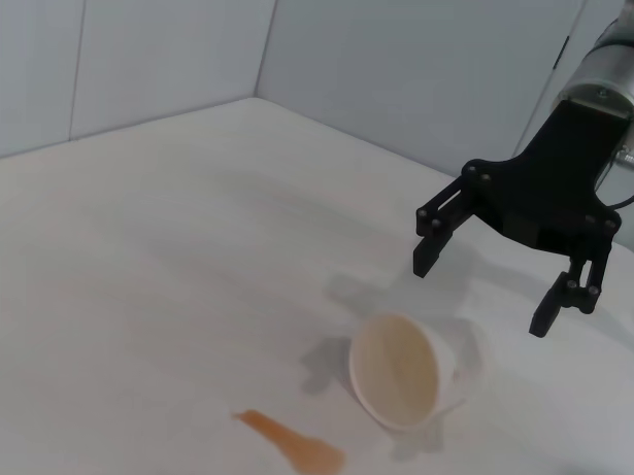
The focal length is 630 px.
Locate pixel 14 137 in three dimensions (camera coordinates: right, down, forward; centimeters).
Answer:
(-26.6, -8.8, 55.9)

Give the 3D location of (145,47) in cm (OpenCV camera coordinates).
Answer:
(-18.2, -20.2, 67.3)

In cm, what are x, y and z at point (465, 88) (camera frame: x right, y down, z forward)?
(19.8, -20.0, 84.5)

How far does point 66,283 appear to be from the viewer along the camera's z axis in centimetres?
42.9

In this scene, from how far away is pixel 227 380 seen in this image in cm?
39.2

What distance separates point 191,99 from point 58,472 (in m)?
0.58

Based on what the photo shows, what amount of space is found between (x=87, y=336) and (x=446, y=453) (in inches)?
9.25

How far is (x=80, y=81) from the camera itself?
1.988ft

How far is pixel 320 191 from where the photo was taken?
0.71 metres

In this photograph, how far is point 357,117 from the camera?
915 mm

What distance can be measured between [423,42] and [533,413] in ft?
1.79

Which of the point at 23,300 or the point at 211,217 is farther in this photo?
the point at 211,217

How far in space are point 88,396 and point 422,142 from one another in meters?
0.65

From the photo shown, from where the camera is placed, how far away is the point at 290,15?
0.90 meters

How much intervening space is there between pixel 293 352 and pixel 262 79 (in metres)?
0.60

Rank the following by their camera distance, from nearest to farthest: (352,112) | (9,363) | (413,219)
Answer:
(9,363) < (413,219) < (352,112)

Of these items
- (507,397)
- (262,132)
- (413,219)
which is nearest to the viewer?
(507,397)

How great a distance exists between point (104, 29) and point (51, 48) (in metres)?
0.07

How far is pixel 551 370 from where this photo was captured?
0.52 metres

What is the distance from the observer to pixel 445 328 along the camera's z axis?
0.53 m

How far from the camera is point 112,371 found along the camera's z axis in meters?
0.37

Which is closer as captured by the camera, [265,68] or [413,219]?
[413,219]
